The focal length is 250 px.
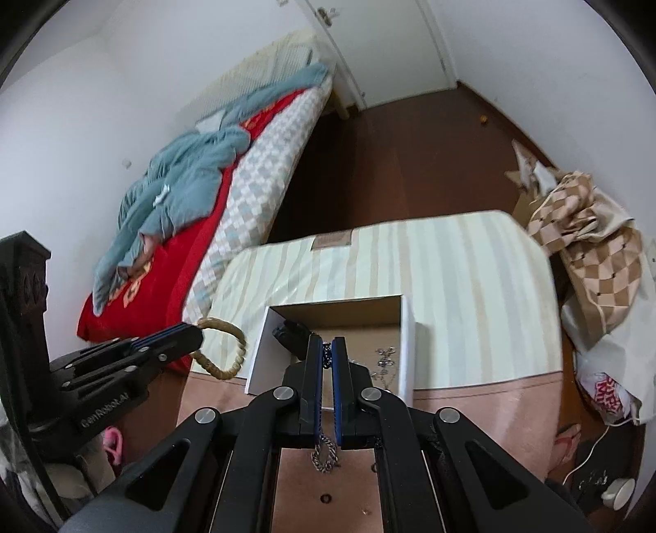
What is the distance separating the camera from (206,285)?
51.7cm

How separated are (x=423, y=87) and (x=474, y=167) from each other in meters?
1.28

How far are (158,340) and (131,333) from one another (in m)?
0.68

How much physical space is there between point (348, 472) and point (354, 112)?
2414 millimetres

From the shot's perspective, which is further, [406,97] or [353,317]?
[406,97]

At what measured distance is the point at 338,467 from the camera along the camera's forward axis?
9.30 inches

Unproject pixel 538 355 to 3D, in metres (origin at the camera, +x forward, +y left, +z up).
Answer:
(0.200, -0.238, -0.087)

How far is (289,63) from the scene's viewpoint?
56.95 inches

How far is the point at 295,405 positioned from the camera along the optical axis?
0.08 m

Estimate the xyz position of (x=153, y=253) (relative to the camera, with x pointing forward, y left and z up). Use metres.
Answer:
(0.766, 0.630, 0.091)

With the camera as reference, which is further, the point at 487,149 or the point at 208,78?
the point at 208,78

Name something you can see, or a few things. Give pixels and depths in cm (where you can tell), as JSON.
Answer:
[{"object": "thin silver chain", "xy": [327, 356]}, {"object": "box", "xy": [258, 361], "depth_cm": 29.3}, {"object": "bracelet", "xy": [224, 349]}]

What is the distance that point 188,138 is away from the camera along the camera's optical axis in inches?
36.34

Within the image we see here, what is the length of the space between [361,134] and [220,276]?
154.7 centimetres

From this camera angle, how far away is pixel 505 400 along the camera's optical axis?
197 millimetres

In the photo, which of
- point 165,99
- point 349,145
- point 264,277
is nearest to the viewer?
point 264,277

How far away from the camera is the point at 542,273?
0.24 metres

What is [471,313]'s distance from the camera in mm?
268
